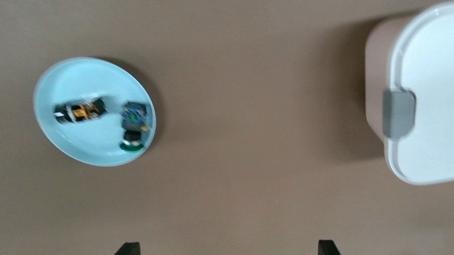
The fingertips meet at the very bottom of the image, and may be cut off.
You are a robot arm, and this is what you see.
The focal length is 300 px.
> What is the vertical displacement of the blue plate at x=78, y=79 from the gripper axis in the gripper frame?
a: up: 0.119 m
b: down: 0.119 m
a
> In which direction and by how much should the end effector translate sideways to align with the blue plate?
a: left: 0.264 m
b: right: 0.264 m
a
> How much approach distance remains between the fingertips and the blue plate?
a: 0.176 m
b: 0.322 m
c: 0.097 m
b
